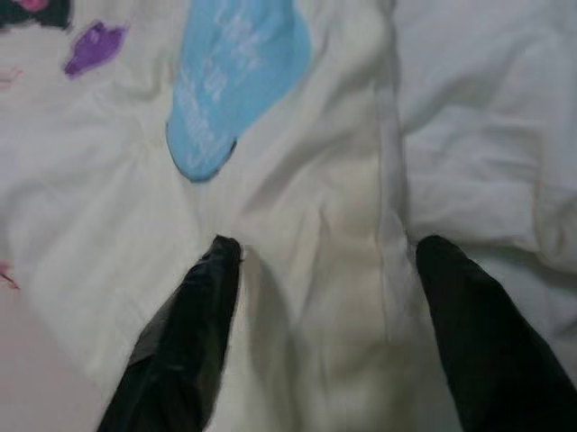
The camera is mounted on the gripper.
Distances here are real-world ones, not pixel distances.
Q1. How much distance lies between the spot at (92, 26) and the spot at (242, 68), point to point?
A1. approx. 21.0 cm

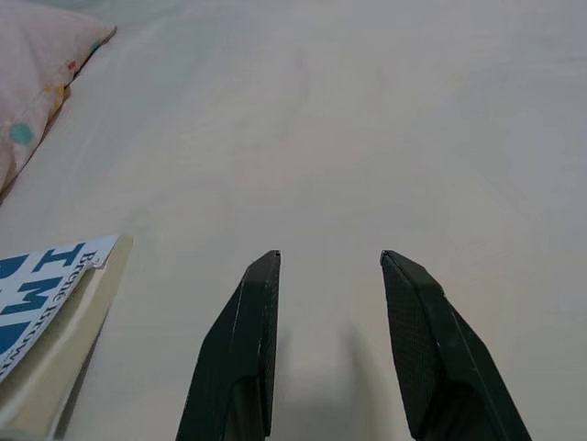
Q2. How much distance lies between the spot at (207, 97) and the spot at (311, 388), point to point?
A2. approx. 31.5 cm

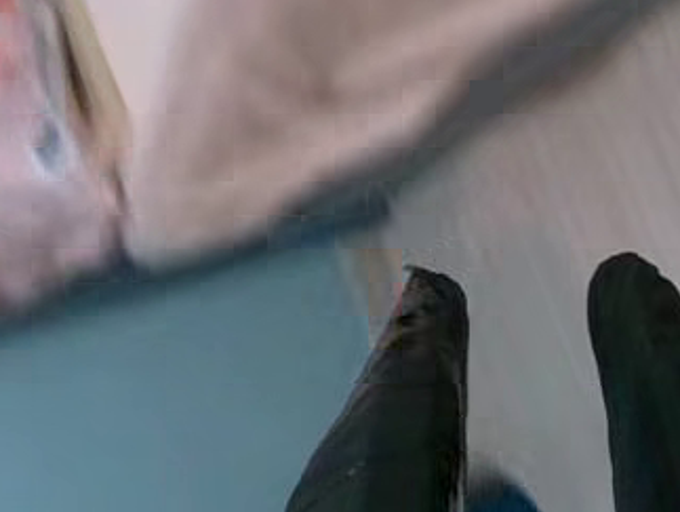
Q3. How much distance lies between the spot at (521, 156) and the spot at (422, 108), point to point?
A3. approx. 39.7 cm

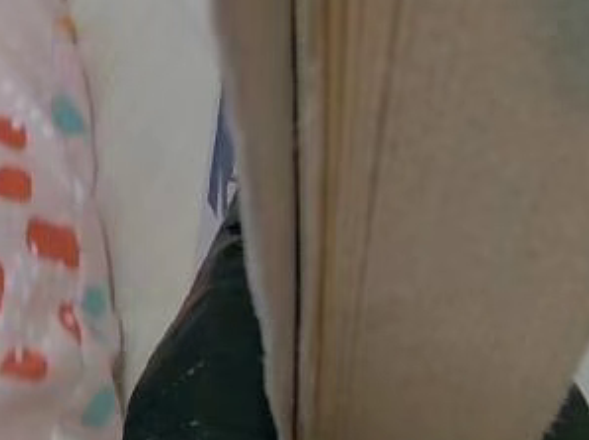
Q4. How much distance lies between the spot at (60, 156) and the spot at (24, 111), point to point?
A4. approx. 3.1 cm

